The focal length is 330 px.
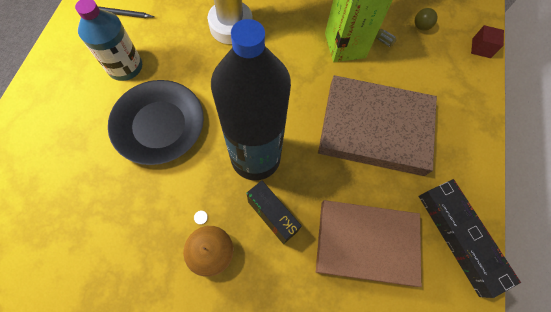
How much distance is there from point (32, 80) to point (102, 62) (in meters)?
0.163

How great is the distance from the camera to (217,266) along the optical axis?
0.463 m

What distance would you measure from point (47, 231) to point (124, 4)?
467mm

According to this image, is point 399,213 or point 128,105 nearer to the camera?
point 399,213

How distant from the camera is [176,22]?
67.8 centimetres

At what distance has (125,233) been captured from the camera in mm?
528

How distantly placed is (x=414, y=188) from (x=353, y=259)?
17.1 centimetres

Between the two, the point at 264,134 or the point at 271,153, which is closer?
the point at 264,134

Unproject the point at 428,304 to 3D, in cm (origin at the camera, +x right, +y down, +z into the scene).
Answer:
(23.4, 22.7, 50.7)

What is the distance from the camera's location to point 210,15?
0.643 m

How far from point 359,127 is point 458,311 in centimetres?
32.3

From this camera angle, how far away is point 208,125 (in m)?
0.599

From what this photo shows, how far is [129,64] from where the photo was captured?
59.7cm

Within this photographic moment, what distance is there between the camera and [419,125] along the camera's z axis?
1.892ft

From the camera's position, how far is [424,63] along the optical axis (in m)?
0.663

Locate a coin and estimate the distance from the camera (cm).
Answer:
(201, 217), 53.9 cm

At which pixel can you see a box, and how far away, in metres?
(370, 244), 0.512 metres

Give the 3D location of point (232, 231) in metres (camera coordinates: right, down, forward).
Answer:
(-0.069, 0.122, 0.535)

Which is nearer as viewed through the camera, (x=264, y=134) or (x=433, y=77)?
(x=264, y=134)

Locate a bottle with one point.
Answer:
[108, 41]
